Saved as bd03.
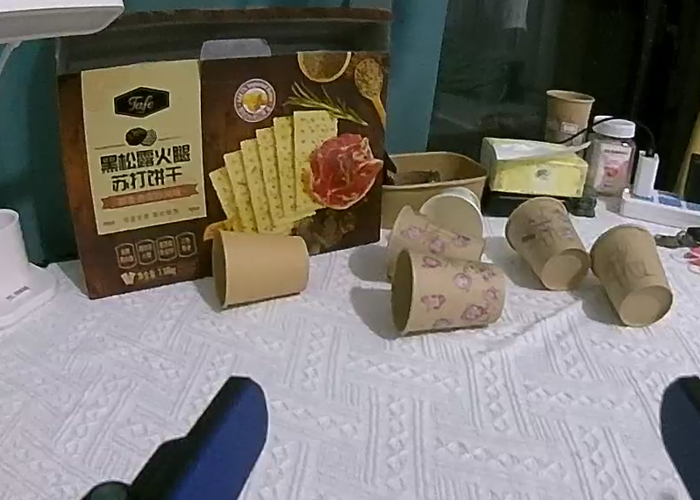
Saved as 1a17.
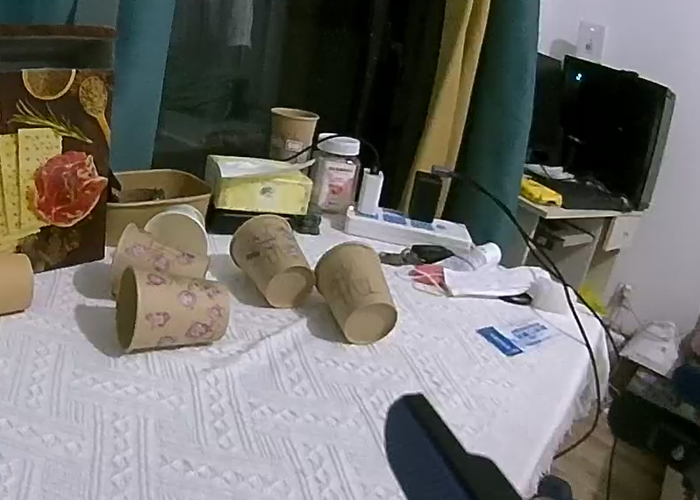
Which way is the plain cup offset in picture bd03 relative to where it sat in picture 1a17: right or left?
Right
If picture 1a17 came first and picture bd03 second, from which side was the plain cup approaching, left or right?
Left
